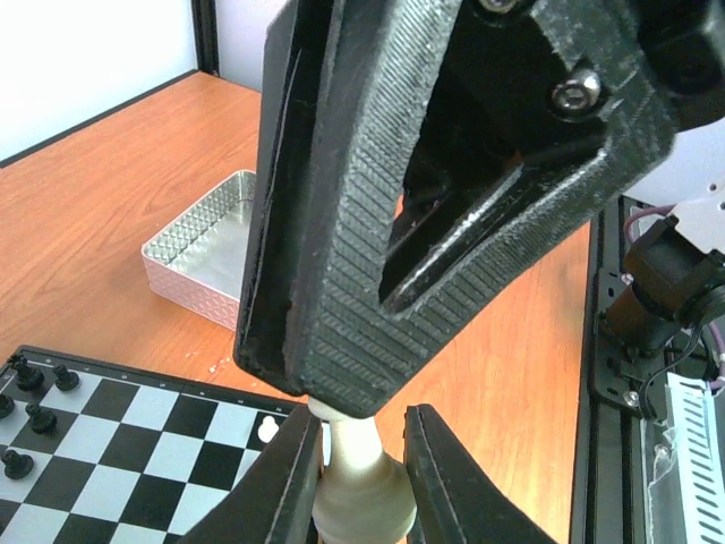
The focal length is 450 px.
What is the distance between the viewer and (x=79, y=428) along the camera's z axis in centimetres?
32.1

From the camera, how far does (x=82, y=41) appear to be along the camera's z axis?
607 millimetres

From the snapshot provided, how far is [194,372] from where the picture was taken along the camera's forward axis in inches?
15.11

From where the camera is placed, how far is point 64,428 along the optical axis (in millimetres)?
320

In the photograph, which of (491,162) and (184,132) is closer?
(491,162)

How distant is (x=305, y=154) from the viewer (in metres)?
0.081

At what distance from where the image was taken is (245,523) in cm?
5.2

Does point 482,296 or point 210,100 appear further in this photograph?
point 210,100

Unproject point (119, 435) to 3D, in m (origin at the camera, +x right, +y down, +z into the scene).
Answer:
(-0.176, 0.119, 0.322)

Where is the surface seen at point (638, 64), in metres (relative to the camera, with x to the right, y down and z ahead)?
(0.047, -0.035, 0.074)

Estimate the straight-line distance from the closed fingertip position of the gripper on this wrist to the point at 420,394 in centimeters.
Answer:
32.1

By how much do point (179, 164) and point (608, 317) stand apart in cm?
55.5

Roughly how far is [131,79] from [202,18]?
177mm

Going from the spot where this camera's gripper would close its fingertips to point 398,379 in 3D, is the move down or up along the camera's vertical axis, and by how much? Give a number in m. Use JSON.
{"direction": "up", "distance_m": 0.019}

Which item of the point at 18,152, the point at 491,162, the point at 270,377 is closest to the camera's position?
the point at 270,377

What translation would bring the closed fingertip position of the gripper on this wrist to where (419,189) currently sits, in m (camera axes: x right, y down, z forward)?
(0.013, -0.055, 0.012)

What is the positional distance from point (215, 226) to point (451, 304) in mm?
481

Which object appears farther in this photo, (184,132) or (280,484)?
(184,132)

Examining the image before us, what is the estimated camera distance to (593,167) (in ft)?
0.243

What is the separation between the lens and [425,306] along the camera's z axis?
6.6 cm

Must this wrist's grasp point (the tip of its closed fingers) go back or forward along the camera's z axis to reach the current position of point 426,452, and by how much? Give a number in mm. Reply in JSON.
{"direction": "back", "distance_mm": 24}

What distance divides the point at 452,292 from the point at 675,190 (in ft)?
2.520

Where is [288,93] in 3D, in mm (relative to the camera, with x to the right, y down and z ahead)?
(-13, -33, 81)

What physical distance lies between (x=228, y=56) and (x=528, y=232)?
902 millimetres

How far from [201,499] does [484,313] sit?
32.4 cm

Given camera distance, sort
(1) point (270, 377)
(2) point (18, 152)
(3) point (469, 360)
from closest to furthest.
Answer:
(1) point (270, 377), (3) point (469, 360), (2) point (18, 152)

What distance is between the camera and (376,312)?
6.2 cm
